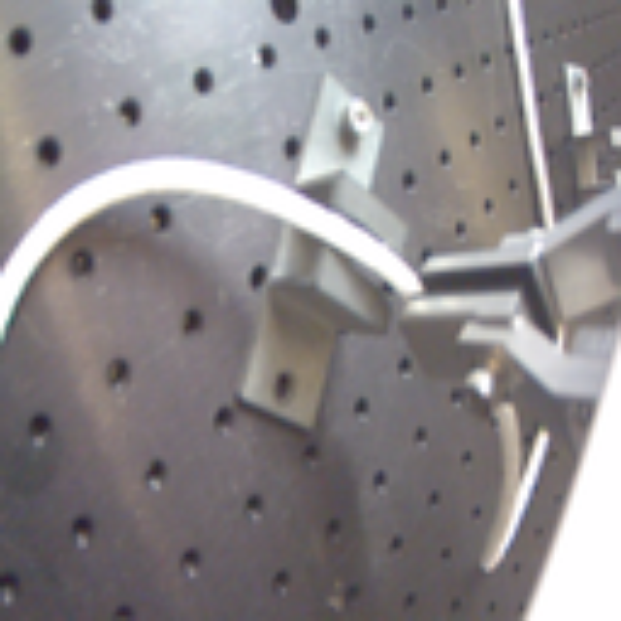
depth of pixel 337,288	0.141 m.
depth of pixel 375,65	0.186 m.
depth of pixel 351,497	0.182 m.
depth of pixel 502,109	0.236 m.
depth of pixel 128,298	0.134 m.
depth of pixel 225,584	0.153 m.
